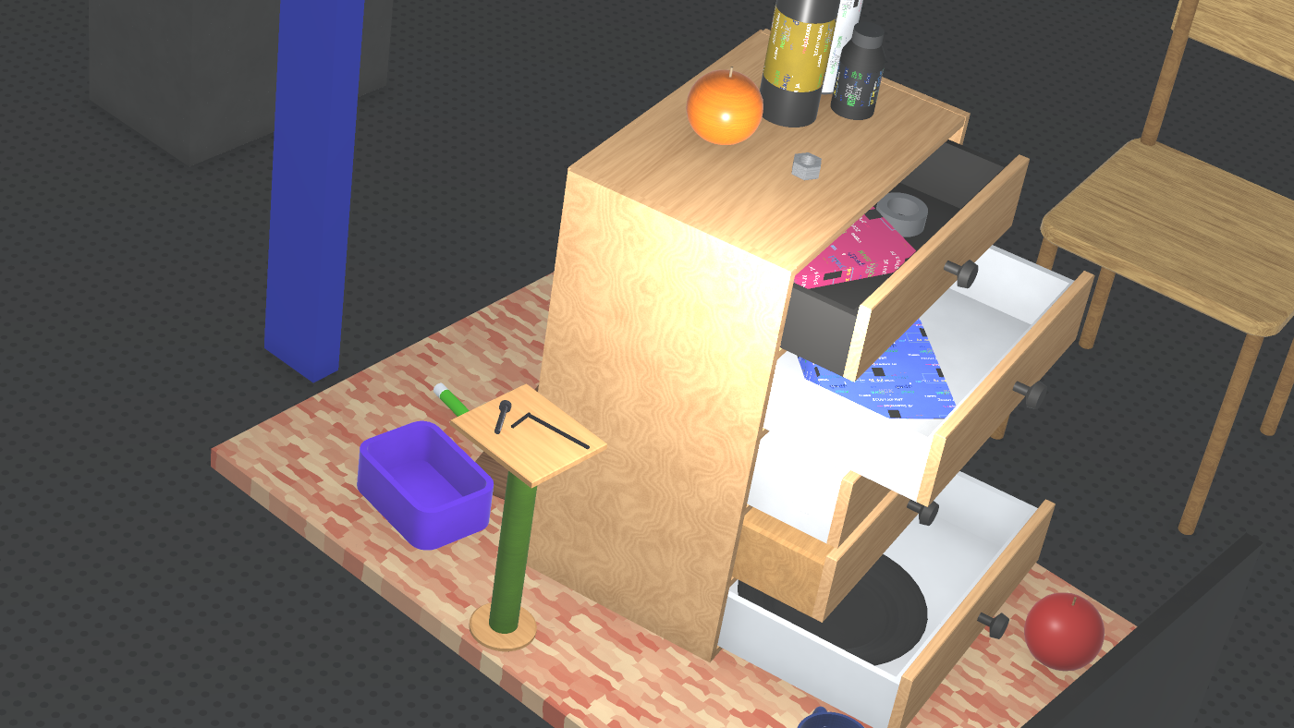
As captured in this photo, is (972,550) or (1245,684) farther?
(1245,684)

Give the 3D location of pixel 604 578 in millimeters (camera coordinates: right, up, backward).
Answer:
(-44, -219, -2410)

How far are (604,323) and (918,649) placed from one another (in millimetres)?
492

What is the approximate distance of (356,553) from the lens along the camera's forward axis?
244.3 centimetres

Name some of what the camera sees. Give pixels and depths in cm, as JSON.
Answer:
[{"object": "bottle", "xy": [860, 73], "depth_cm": 229.5}, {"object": "nut", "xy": [806, 166], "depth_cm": 221.8}]

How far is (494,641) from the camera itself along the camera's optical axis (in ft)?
7.727

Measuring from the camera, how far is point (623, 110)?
501.5 cm

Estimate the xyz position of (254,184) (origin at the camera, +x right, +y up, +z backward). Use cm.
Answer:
(-76.4, 35.0, -460.3)

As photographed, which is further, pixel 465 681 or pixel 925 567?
pixel 465 681

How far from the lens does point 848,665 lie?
90.82 inches

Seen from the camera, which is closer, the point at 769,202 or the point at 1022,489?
the point at 769,202

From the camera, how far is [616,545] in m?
2.378

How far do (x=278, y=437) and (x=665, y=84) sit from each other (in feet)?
8.785

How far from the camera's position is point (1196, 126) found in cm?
529.7

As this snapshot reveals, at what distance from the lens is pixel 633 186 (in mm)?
2176

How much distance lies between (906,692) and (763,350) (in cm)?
37.9

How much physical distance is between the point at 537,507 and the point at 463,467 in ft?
0.443

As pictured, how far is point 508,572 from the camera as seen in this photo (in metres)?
2.317
